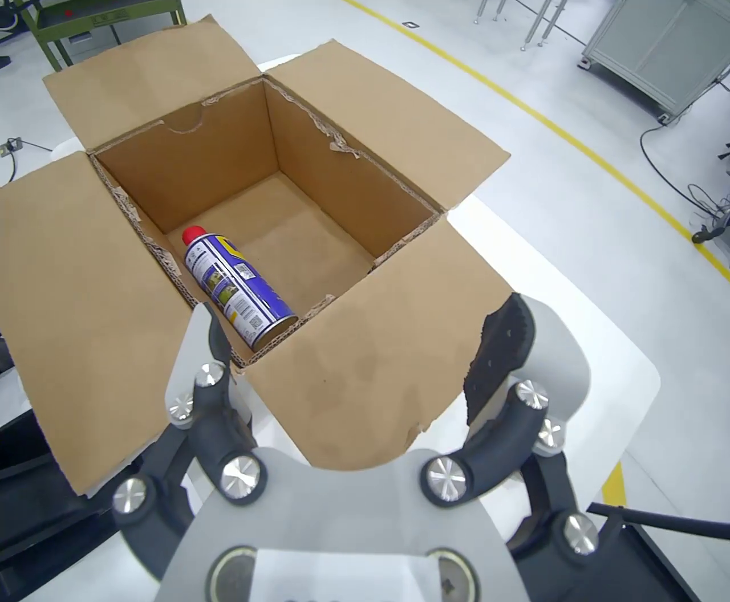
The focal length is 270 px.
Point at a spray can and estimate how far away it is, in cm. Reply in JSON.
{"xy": [249, 304], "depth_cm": 30.4}
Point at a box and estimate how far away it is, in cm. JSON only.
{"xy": [331, 170], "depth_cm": 36.0}
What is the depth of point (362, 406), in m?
0.200
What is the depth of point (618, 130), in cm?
187.0
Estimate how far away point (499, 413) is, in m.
0.071
